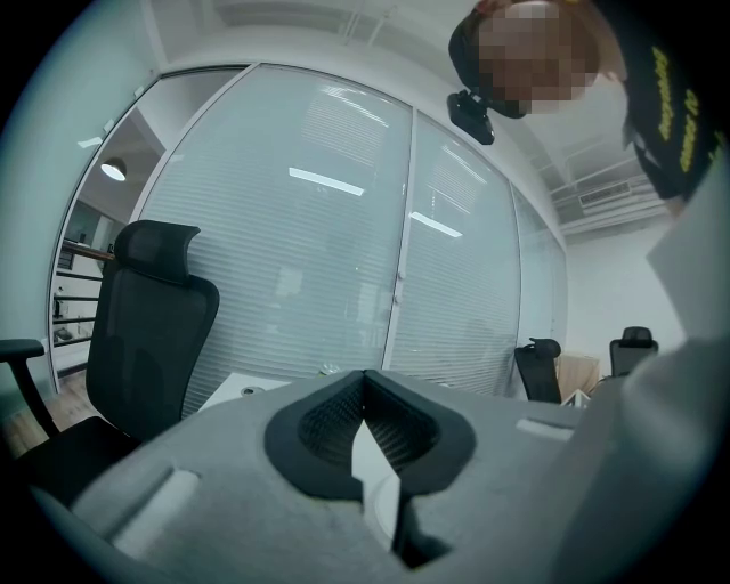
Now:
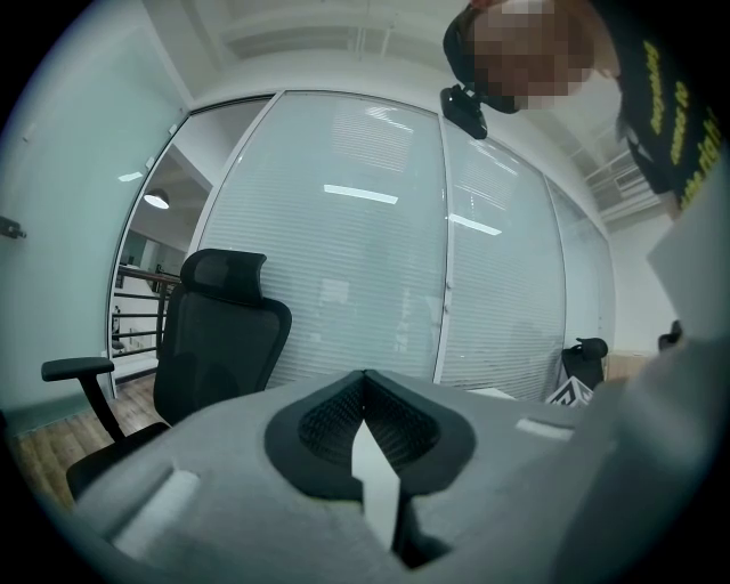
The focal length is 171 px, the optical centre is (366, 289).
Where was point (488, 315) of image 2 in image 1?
[442, 314]
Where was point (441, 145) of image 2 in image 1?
[410, 139]
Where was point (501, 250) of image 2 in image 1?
[460, 251]
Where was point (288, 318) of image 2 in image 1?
[215, 300]
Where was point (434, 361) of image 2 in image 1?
[381, 354]
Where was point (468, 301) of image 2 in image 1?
[422, 298]
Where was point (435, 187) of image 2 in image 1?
[399, 181]
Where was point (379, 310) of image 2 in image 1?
[326, 301]
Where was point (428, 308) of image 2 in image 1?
[379, 302]
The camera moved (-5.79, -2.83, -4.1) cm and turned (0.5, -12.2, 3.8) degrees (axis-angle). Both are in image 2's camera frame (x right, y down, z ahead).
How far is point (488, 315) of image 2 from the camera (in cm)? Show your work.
In image 1: (442, 314)
Lens distortion: too large to triangulate
Depth ≈ 70.0 cm
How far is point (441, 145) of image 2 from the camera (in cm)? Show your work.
In image 1: (410, 139)
Lens distortion: too large to triangulate
Depth ≈ 78.8 cm
